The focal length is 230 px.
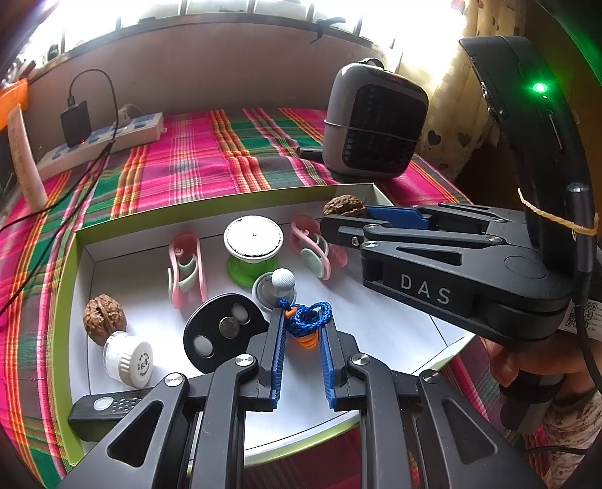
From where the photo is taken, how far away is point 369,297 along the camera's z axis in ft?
0.512

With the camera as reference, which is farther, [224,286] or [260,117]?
[260,117]

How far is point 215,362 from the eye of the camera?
96 mm

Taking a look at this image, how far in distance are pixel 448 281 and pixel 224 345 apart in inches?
3.81

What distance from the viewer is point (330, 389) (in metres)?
0.068

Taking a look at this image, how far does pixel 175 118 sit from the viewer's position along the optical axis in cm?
32.3

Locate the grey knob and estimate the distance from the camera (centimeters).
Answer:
(277, 285), 11.7 centimeters

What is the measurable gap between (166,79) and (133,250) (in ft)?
1.325

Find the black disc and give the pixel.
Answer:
(222, 331)

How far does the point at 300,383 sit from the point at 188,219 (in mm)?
125

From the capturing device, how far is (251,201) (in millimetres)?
155

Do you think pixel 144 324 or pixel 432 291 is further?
pixel 144 324

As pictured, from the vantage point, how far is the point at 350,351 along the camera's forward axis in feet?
0.278

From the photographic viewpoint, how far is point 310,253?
155 mm

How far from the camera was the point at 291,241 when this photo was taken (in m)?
0.168

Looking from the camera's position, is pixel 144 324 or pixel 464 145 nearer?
pixel 144 324

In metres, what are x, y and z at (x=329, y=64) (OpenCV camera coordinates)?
(0.068, -0.458, 0.414)

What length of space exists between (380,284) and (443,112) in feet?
2.380

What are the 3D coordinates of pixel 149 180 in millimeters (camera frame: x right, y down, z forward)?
(-158, -79, 196)
